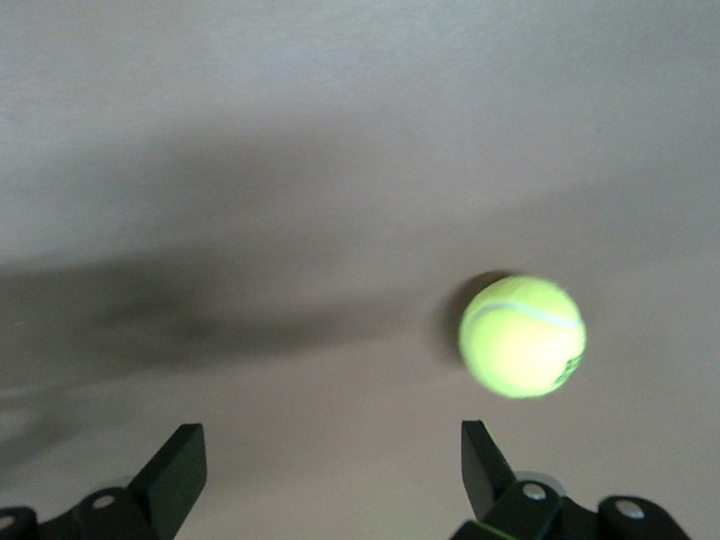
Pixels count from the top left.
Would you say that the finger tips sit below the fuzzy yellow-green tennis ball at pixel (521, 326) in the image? Yes
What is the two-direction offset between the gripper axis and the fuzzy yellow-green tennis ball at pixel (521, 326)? Right by 9.5cm, up by 2.3cm
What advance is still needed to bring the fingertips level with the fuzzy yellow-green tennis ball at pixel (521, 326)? 6.8cm
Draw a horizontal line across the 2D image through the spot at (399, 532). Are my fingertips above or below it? Above
